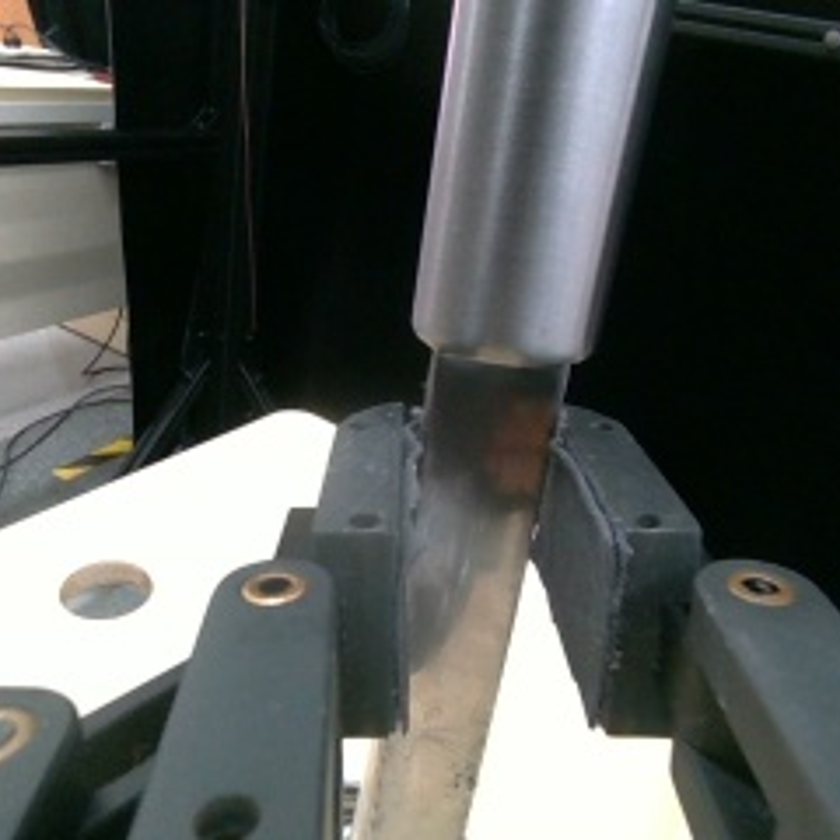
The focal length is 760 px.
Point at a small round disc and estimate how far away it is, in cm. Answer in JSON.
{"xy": [103, 589], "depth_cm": 42.5}
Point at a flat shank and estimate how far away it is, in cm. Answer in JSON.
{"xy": [467, 526], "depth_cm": 9.6}
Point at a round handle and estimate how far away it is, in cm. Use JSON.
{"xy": [526, 173], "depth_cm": 8.5}
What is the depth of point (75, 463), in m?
1.692
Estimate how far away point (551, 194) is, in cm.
8.6
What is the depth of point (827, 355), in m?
0.961
